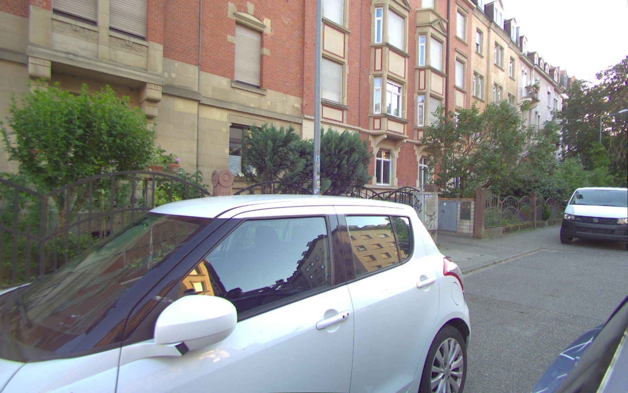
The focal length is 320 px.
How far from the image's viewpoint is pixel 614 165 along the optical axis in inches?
1157

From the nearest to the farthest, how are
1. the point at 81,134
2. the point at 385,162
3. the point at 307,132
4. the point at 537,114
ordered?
the point at 81,134 < the point at 307,132 < the point at 385,162 < the point at 537,114

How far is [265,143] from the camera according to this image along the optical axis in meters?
5.91

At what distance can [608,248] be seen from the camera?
10065mm

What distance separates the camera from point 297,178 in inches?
248

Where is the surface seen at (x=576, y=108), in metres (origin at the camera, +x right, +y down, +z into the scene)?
(24.31, -7.35, 29.58)

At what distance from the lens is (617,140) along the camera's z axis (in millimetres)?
29108

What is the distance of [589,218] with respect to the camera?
1041 centimetres

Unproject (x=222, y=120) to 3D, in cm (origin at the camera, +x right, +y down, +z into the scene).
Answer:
(-307, -246, 1149)

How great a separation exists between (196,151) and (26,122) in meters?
6.90

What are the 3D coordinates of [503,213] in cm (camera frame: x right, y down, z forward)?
(883, 89, 1479)

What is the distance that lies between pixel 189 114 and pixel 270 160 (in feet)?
19.4

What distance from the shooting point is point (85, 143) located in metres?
3.97

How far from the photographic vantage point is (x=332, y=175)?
22.8 ft

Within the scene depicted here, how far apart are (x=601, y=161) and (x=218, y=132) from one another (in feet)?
106

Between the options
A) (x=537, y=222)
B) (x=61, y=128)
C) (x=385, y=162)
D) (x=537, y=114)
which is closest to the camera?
(x=61, y=128)

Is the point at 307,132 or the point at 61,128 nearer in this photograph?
the point at 61,128

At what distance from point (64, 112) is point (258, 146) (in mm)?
2884

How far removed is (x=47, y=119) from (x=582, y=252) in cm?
1229

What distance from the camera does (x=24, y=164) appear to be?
3.76m

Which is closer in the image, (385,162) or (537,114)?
(385,162)

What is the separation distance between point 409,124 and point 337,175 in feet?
45.8

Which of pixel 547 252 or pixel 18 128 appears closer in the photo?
pixel 18 128
